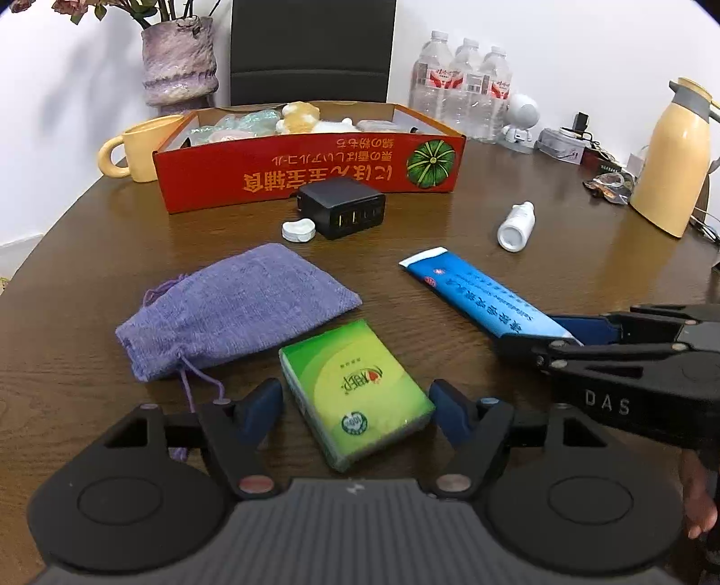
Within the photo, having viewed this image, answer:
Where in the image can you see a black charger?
[342,205]

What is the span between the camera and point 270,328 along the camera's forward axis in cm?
18.2

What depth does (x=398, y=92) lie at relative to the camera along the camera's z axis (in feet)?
1.884

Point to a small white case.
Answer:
(297, 231)

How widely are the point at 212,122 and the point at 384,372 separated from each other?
1.557 ft

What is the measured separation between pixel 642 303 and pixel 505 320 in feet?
0.679

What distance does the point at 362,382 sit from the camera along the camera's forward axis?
5.87 inches

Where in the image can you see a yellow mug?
(140, 153)

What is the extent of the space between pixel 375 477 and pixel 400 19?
70.1 centimetres

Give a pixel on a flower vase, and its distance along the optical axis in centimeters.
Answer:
[180,63], 36.1 centimeters

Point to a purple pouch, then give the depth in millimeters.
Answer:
(239, 306), 187 millimeters

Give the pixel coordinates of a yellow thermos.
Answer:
(671, 158)

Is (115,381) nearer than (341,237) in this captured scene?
Yes

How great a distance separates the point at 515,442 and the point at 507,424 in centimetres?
1.3

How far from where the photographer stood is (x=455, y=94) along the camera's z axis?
1.771 feet

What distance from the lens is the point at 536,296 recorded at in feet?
0.785

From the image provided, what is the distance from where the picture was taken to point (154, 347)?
0.139 meters

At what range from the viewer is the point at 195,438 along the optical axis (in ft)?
0.287

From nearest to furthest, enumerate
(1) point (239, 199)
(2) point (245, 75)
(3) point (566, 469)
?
(3) point (566, 469)
(1) point (239, 199)
(2) point (245, 75)

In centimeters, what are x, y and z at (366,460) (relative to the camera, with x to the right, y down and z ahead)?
(0.4, 7.1, 14.3)

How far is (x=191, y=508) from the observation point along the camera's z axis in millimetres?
48

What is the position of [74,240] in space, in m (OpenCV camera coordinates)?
(-0.313, -0.072, 0.267)

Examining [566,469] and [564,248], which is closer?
[566,469]
